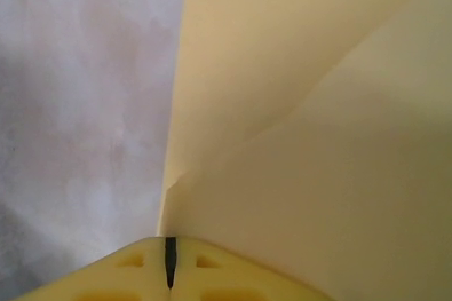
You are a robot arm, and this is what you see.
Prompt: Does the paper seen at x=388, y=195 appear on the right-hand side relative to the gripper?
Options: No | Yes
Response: Yes

